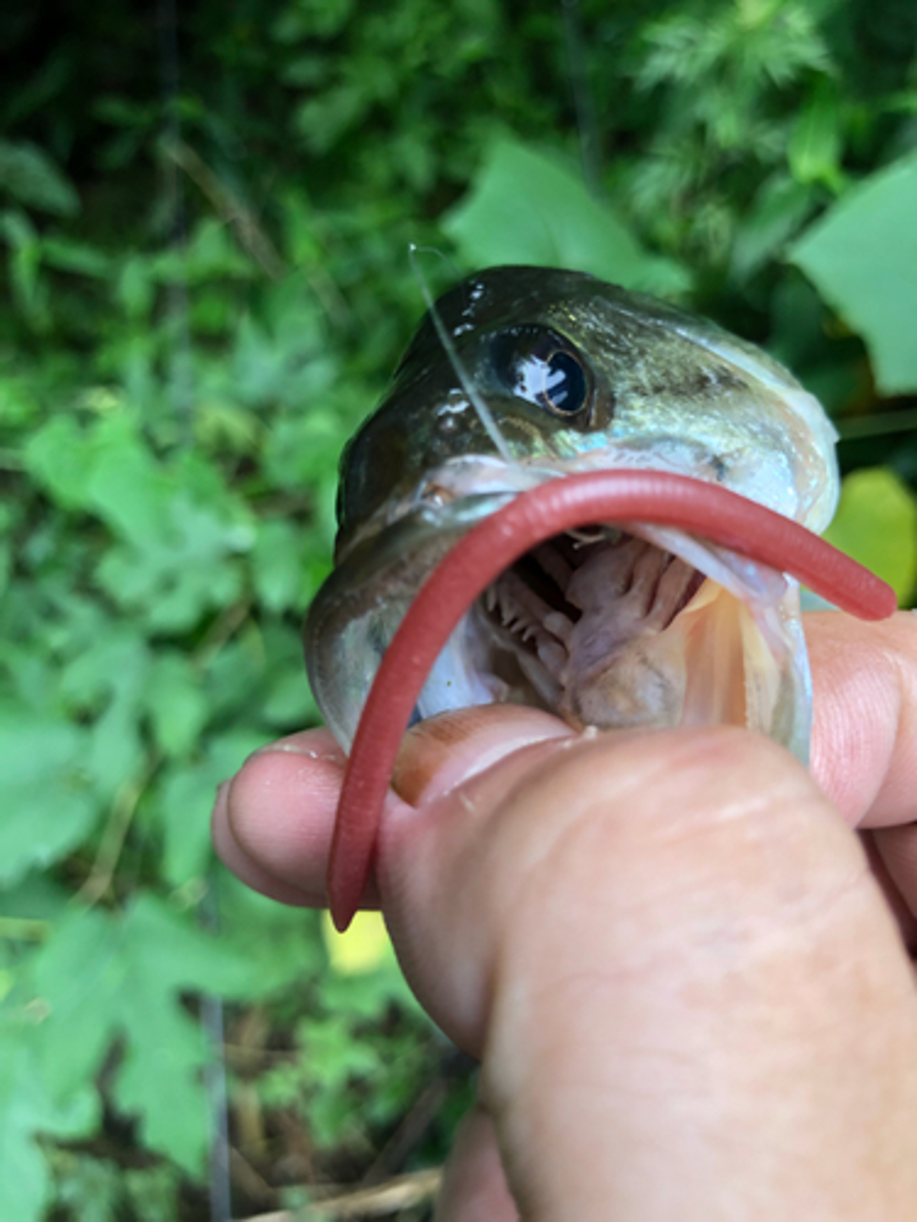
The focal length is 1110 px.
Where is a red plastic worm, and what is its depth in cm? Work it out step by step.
Position in the image: (504, 551)
Edge pixels: (348, 761), (749, 502)
Size in the image = √((749 - 348)² + (761 - 502)²) = 477 px
Physical size ≈ 5.0 cm
Depth = focal length × physical size / size in the image = 1110 × 5.0 / 477 = 11.6 cm
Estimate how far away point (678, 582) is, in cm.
14.9
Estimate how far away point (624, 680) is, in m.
0.15
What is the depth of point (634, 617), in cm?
15.1
